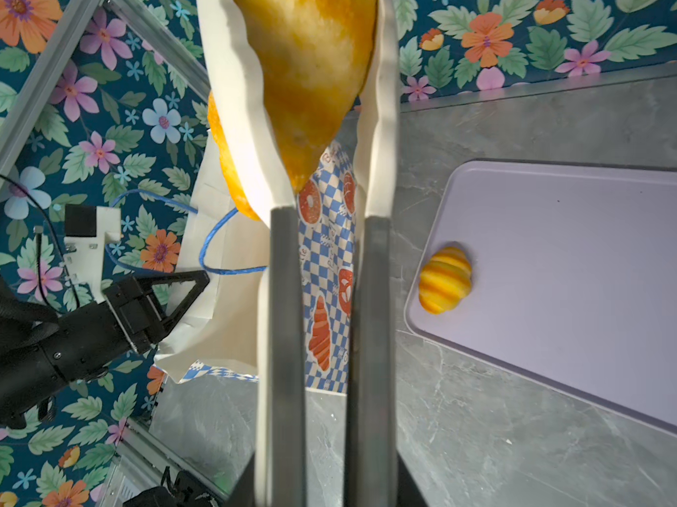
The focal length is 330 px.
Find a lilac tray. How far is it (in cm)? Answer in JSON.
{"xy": [616, 303], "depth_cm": 38.1}
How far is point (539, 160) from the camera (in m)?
0.477
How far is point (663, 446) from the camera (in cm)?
33.1
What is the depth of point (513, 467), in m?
0.386
